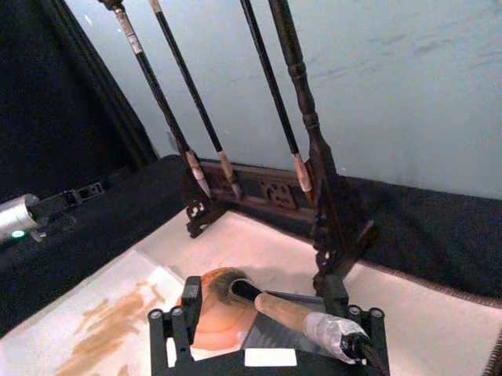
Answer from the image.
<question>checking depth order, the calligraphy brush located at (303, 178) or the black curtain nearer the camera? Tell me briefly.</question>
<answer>The closer one is the calligraphy brush.</answer>
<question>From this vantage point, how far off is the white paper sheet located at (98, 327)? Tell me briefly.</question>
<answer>38.3cm.</answer>
